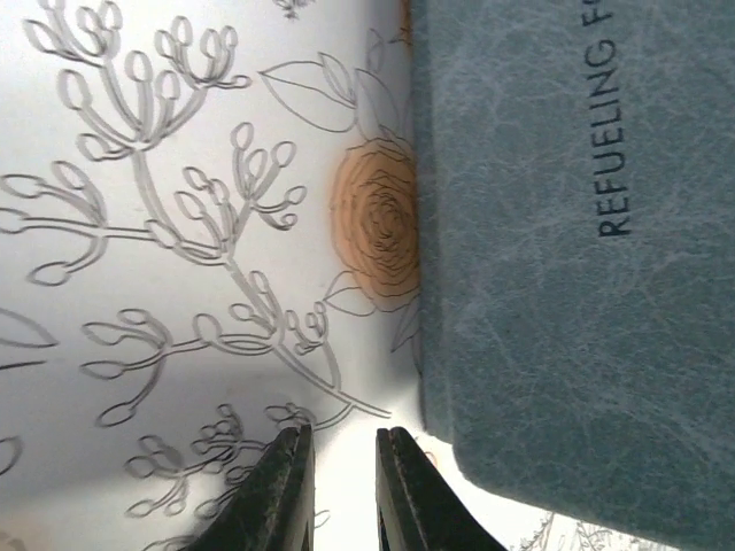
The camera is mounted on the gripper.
Depth order question: does the surface at x=319, y=488 come after the surface at x=268, y=507 going away from the camera?
a. No
b. Yes
b. Yes
How much larger is the depth of the surface at x=334, y=321 than that of the surface at x=563, y=490?
a. 13.2 cm
b. 7.1 cm
c. 2.1 cm
d. 3.8 cm
c. 2.1 cm
Checking: how far is the surface at x=698, y=115 from my camera right now?
a. 3.7 cm
b. 7.3 cm
b. 7.3 cm
Give me the range from the camera to the surface at x=470, y=144.
a. 20.9 cm
b. 9.5 cm
b. 9.5 cm
Looking at this photo, what's the depth of the surface at x=416, y=225?
a. 7.6 cm
b. 12.8 cm
b. 12.8 cm
